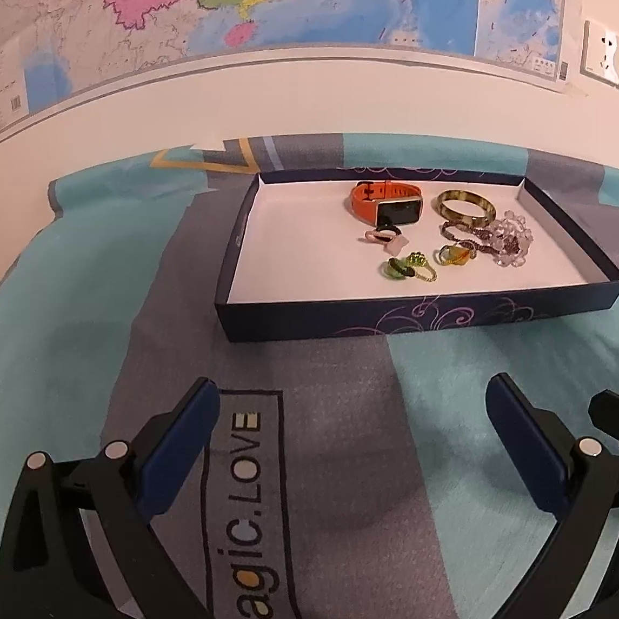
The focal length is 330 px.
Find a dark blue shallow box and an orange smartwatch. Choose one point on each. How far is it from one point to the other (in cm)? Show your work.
Dark blue shallow box: at (300, 270), depth ~ 23.9 cm
Orange smartwatch: at (387, 202), depth ~ 27.1 cm
Offset across the image ~ 8.9 cm
Depth offset = 27.1 - 23.9 = 3.2 cm
Total distance = sqrt(offset across the image**2 + depth offset**2) = sqrt(8.9**2 + 3.2**2) = 9.5 cm
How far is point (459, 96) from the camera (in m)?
0.35
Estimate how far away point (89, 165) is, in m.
0.34
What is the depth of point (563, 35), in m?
0.29
